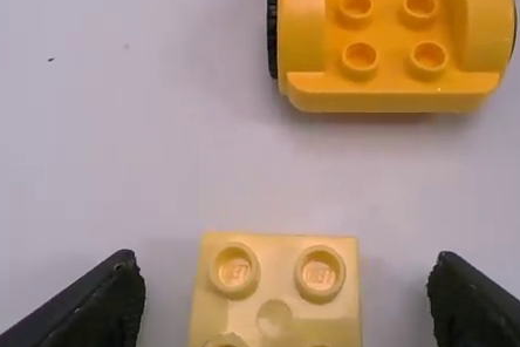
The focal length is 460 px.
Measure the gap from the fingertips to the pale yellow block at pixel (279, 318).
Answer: 0.012 meters
